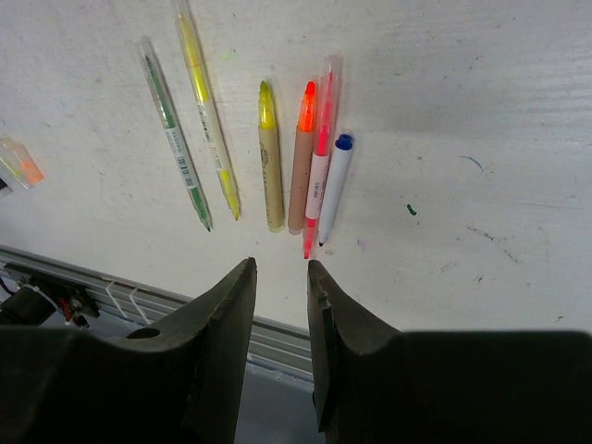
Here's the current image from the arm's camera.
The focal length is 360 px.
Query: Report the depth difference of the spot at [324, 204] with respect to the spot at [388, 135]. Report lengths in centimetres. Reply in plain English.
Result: Subtracting the depth of the spot at [388, 135] from that of the spot at [324, 204] gives 4.3 cm.
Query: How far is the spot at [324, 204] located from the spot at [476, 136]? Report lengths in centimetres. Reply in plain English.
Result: As the crow flies, the spot at [324, 204] to the spot at [476, 136] is 9.7 cm.
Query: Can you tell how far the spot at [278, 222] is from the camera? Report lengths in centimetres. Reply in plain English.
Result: The spot at [278, 222] sits 25.6 cm from the camera.
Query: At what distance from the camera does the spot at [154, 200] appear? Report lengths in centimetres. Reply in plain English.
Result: The depth at the spot at [154, 200] is 31.7 cm.
